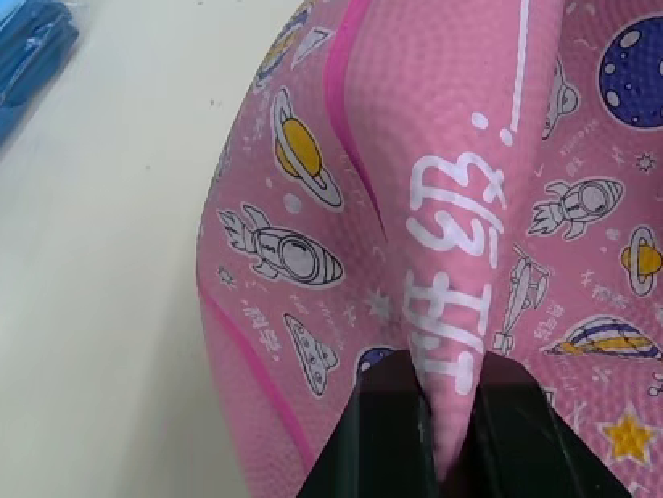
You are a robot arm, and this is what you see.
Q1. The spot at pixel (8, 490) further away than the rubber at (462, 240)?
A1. yes

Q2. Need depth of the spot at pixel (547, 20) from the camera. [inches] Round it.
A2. 4 inches.

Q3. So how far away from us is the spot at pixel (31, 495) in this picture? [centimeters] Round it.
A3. I'd say 27 centimeters.

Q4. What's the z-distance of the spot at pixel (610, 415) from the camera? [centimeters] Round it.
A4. Looks like 12 centimeters.

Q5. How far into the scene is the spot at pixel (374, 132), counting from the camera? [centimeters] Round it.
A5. Depth: 8 centimeters.

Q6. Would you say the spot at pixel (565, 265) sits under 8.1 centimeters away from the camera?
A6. no

